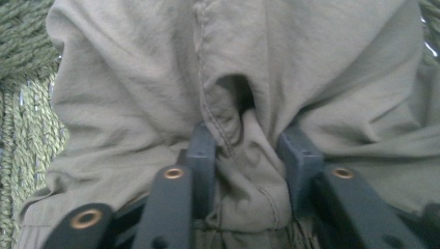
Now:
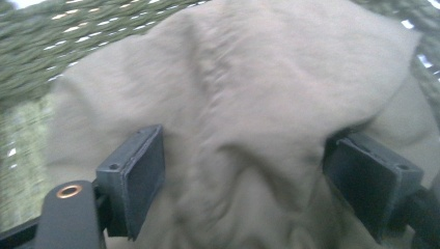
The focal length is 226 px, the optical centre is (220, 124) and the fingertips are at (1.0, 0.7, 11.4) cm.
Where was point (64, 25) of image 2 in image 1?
out of view
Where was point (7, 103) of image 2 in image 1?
[15, 80]
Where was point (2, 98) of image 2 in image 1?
[8, 74]
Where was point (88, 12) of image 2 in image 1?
out of view
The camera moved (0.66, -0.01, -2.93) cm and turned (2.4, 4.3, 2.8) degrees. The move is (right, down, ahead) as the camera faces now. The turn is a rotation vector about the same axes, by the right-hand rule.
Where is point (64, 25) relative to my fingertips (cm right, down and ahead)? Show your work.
Same point in image 1: out of view, so can't triangulate
Depth ≈ 16.8 cm
Right of the camera ≈ -11.7 cm
Down from the camera ≈ -7.5 cm
From the fingertips = (right, down, depth) − fingertips = (-11.7, -7.5, 16.8) − (1.0, 0.7, 11.4) = (-12.7, -8.2, 5.4) cm
Would closing now pinch that exact spot? no
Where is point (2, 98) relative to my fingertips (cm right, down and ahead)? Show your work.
Same point in image 1: (8, 74)
Lens distortion: small
Corrected for the turn = (8, 74) rotated by (-2.4, -4.3, -2.8) degrees = (-27, 92)
Shift in x = -27 − 2 = -29 px
Pixels from centre = -27 − 220 = -247 px
Depth = (focal length × move right − pixels from centre × move ahead) / shift = (226 × 0.66 − (-247) × (-2.93)) / (-29) = (149.16 − 723.71) / (-29) = -574.55 / (-29) = 19.8 cm
Right of the camera ≈ -19.2 cm
Down from the camera ≈ -2.4 cm
From the fingertips = (right, down, depth) − fingertips = (-19.2, -2.4, 19.8) − (1.0, 0.7, 11.4) = (-20.2, -3.1, 8.4) cm
Would closing now pinch that exact spot? no
